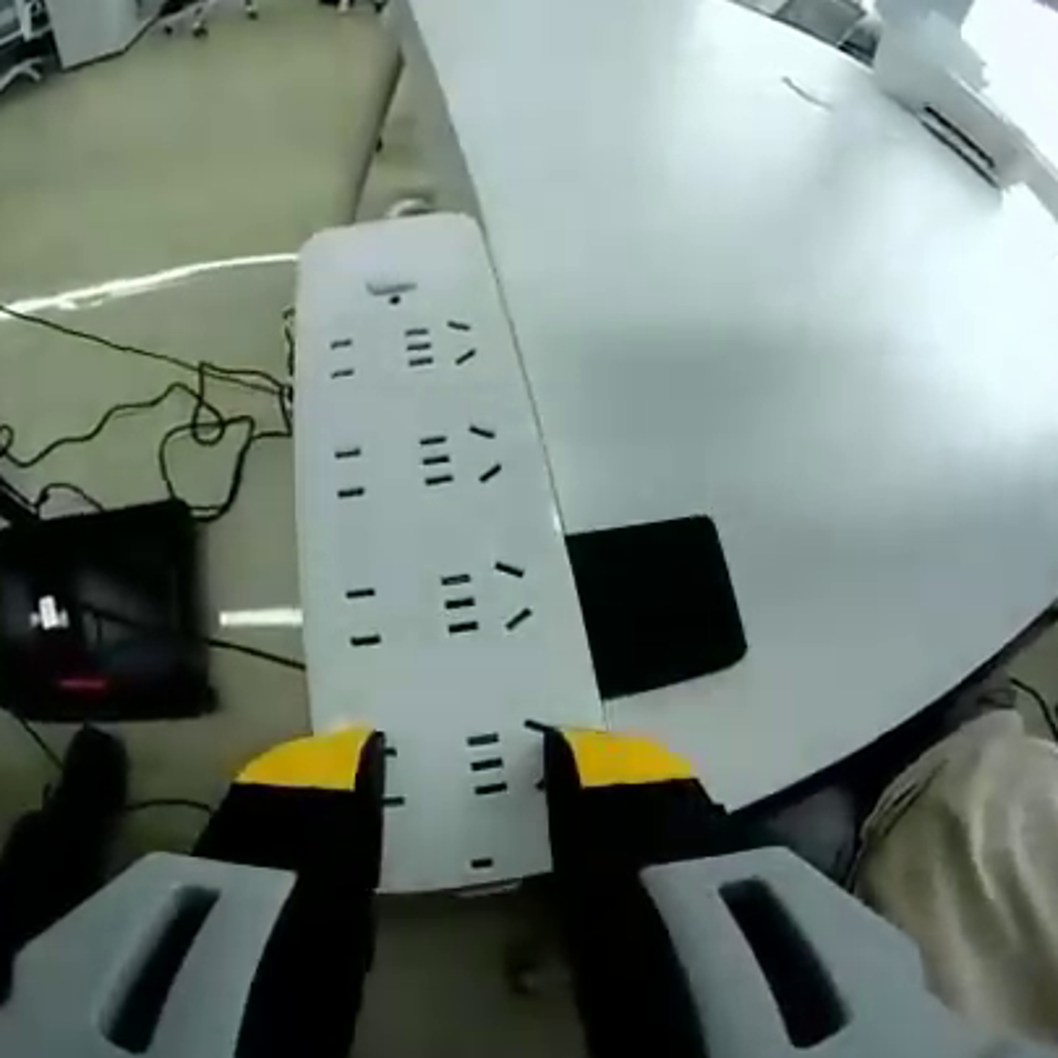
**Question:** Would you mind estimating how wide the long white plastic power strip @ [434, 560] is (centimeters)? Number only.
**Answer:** 7.2

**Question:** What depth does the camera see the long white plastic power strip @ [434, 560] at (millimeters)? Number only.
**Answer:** 143

